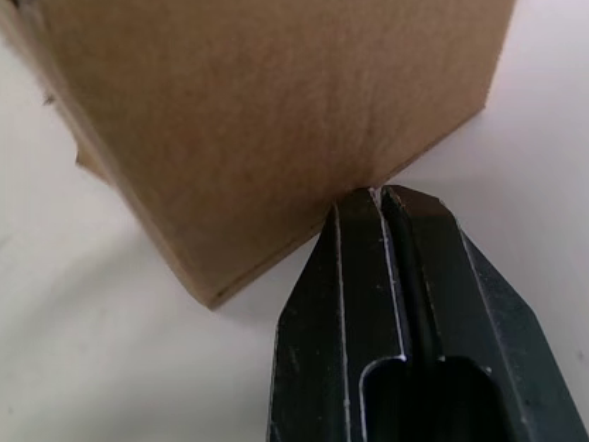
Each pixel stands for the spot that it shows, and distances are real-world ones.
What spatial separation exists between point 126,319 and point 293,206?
0.137 ft

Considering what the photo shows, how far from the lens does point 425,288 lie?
0.212ft

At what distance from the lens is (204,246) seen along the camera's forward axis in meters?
0.082

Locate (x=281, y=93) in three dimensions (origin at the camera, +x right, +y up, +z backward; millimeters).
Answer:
(-2, 16, -69)

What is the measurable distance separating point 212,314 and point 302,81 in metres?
0.051

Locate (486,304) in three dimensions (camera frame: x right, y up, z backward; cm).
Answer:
(2.2, -1.0, -6.4)

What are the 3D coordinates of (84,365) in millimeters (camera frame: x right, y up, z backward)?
(-38, -26, -104)

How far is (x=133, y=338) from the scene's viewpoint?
10.5 centimetres

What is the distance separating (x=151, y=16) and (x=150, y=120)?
1.1 cm

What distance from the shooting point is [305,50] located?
0.066 metres

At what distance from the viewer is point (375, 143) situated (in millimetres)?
92

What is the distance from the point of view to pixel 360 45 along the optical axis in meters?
0.072

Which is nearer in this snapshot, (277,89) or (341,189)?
(277,89)

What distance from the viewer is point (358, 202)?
0.082 meters

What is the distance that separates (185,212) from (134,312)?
4.2 cm

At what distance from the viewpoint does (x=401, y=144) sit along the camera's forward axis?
0.327 feet

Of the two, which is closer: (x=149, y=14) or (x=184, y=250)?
(x=149, y=14)

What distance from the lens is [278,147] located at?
76 millimetres

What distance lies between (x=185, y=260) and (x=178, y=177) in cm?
1.8
